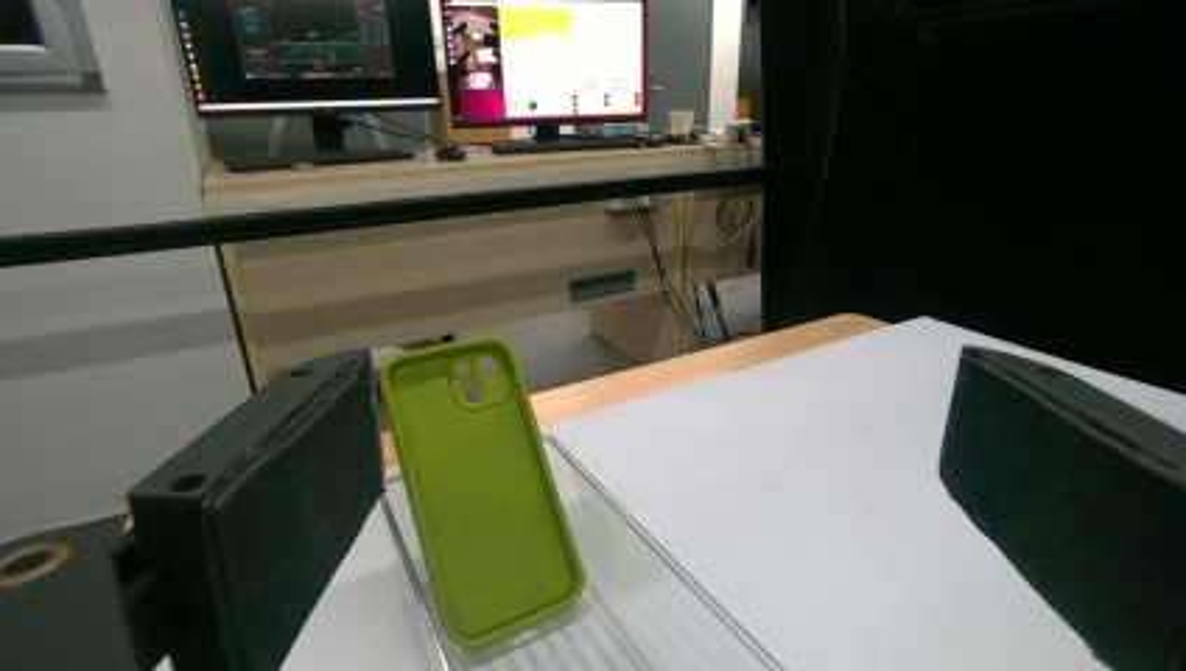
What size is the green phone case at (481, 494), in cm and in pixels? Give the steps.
Real size ≈ 15.4 cm
Opposite edges: (438, 348), (522, 630)
Size in the image = √((522 − 438)² + (630 − 348)²) = 294 px
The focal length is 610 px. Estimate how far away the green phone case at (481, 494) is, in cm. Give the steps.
Depth = focal length × real size / size in the image = 610 × 15.4 / 294 = 32.0 cm
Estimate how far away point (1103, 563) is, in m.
0.067
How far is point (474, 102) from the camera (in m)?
1.759
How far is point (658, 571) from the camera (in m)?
0.262
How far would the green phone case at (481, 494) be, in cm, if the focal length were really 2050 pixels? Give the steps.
Depth = focal length × real size / size in the image = 2050 × 15.4 / 294 = 107.4 cm
